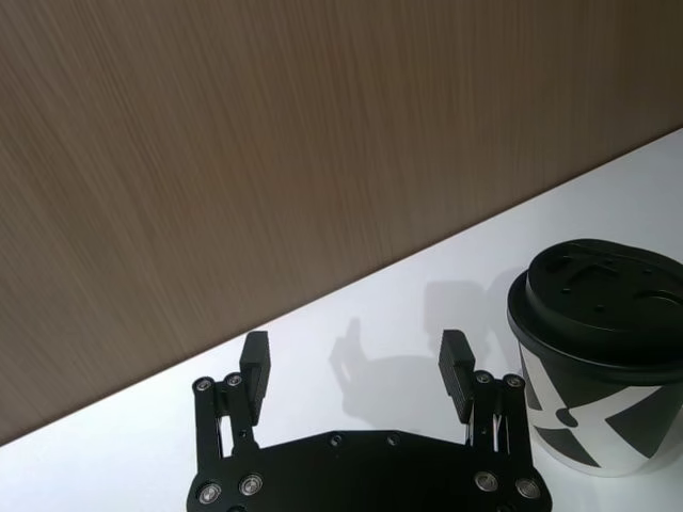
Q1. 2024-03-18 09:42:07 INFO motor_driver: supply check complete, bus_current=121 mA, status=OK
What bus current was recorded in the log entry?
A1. The recorded bus current was 121 mA.

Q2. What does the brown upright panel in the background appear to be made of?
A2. Wood or wood-effect laminate

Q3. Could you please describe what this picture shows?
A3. The picture shows a black two-fingered gripper above a white surface, with a black-lidded patterned cup on the right and a brown wood-grain panel behind.

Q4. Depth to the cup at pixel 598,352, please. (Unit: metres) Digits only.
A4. 0.173

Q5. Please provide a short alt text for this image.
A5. An open black gripper over a white surface, with a lidded cup to the right.

